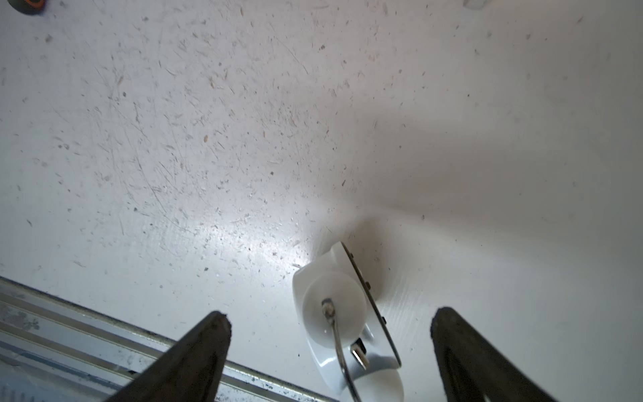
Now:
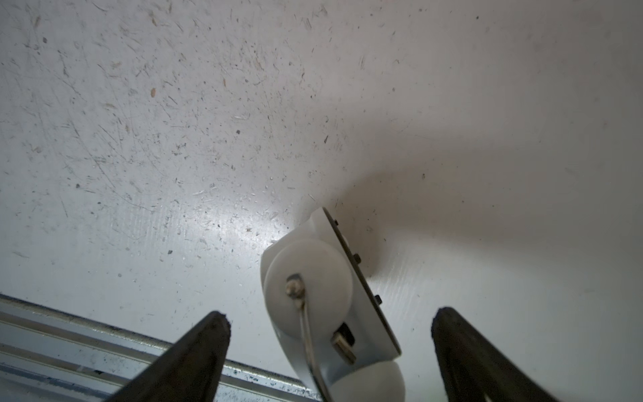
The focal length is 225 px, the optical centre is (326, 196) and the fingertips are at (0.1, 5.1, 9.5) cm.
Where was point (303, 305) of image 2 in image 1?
[333, 322]
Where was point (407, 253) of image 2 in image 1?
[408, 282]
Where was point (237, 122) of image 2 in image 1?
[271, 166]
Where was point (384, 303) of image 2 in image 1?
[388, 323]
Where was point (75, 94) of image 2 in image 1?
[143, 136]
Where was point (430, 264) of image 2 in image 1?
[427, 292]
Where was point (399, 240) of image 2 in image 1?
[401, 270]
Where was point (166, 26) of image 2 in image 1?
[221, 89]
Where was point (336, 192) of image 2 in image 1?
[349, 226]
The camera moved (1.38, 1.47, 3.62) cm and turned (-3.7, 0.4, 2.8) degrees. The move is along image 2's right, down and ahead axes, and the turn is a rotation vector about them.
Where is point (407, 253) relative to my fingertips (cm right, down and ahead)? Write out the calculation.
Match in image 1: (408, 282)
Lens distortion: small
Corrected for the turn = (408, 282) rotated by (3.7, -0.4, -2.8) degrees = (408, 262)
Disparity in y = 262 − 253 = 9 px, too small to triangulate
Depth by eye ≈ 18.0 cm
Right of the camera ≈ 6.5 cm
Down from the camera ≈ 4.2 cm
Offset = (right, down, depth) − fingertips = (6.5, 4.2, 18.0) − (0.1, 5.1, 9.5) = (6.4, -0.9, 8.5) cm
Would the fingertips close on that exact spot? no
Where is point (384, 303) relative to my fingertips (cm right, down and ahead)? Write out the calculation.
Match in image 1: (388, 323)
Lens distortion: small
Corrected for the turn = (388, 323) rotated by (3.7, -0.4, -2.8) degrees = (390, 301)
Disparity in x = 390 − 384 = 6 px, too small to triangulate
Depth by eye ≈ 18.6 cm
Right of the camera ≈ 4.8 cm
Down from the camera ≈ 8.2 cm
Offset = (right, down, depth) − fingertips = (4.8, 8.2, 18.6) − (0.1, 5.1, 9.5) = (4.7, 3.1, 9.1) cm
Would the fingertips close on that exact spot? no
